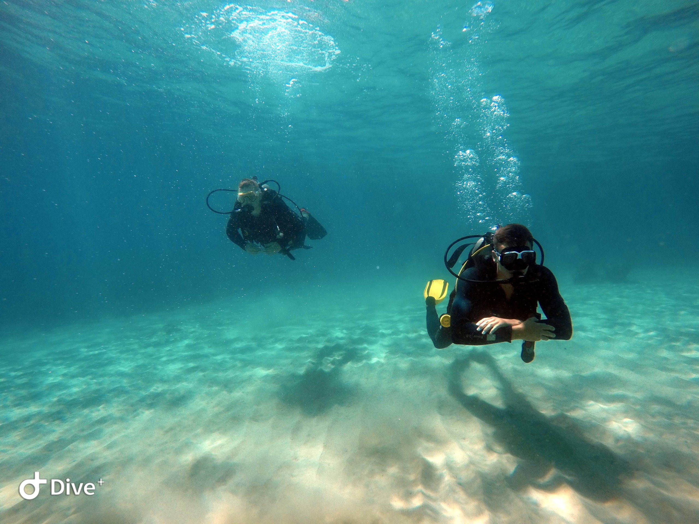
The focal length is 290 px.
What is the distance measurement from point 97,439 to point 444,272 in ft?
96.9

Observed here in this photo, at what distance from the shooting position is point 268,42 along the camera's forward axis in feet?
47.6

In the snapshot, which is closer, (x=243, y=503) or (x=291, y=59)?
(x=243, y=503)

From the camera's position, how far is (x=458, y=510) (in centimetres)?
284

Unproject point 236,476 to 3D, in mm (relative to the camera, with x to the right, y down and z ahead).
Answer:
(-1346, 2566, 3516)

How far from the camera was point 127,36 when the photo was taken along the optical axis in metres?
14.1

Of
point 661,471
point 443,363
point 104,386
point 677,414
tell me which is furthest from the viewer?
point 104,386

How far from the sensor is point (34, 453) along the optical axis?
470 cm

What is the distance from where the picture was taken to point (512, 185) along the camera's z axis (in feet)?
186

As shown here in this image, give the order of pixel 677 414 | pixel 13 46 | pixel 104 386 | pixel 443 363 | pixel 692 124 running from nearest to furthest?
pixel 677 414 → pixel 443 363 → pixel 104 386 → pixel 13 46 → pixel 692 124

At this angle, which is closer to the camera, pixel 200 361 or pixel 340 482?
pixel 340 482

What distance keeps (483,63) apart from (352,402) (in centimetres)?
1835

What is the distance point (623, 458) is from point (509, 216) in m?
59.9

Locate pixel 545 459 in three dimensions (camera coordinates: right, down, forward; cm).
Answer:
(222, 223, 332)

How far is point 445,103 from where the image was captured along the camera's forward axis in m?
20.2

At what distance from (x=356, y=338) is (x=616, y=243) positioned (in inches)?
3765

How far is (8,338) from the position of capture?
19094 mm

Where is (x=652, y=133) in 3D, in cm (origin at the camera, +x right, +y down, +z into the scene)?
(2689, -1142, 2609)

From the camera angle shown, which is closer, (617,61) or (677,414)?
(677,414)

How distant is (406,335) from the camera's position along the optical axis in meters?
8.69

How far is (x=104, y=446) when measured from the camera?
464 cm

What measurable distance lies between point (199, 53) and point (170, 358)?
50.2ft

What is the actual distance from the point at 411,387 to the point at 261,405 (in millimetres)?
2695
